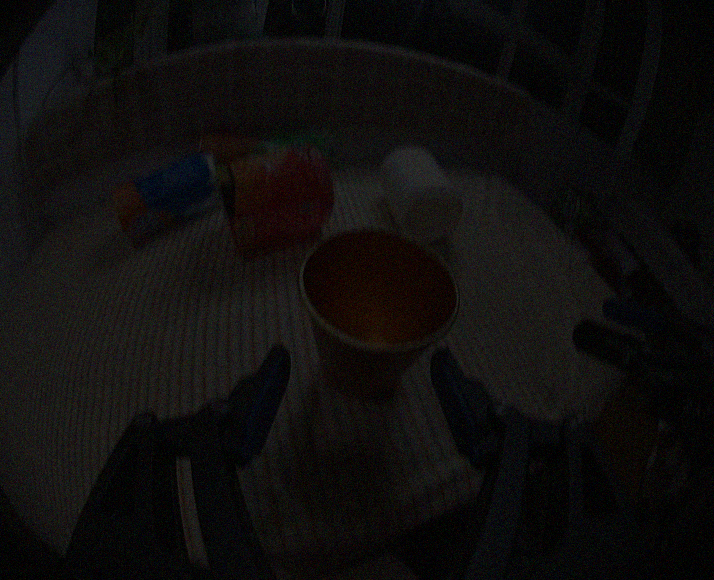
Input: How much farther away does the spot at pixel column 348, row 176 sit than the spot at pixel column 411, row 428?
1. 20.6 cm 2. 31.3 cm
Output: 1. 20.6 cm
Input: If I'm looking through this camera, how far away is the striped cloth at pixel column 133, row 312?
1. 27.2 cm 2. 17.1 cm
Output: 2. 17.1 cm
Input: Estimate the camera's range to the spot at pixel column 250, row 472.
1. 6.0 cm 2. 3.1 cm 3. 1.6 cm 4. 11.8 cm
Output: 4. 11.8 cm
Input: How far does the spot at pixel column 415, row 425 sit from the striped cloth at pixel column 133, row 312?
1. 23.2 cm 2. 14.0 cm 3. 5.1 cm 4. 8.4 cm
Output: 1. 23.2 cm
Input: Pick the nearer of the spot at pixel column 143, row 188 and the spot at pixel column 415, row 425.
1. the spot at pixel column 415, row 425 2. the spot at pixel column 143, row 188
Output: 1. the spot at pixel column 415, row 425
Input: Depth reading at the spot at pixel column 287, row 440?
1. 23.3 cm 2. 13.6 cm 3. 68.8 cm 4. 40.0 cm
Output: 2. 13.6 cm
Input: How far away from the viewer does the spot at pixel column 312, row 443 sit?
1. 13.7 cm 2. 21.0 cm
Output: 1. 13.7 cm
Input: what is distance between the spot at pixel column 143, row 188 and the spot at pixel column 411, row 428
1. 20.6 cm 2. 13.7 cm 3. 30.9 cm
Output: 3. 30.9 cm
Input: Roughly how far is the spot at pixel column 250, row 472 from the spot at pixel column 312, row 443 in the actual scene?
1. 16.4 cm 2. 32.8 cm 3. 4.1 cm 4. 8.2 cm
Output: 3. 4.1 cm
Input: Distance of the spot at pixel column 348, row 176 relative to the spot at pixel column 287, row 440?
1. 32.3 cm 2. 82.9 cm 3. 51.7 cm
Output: 1. 32.3 cm
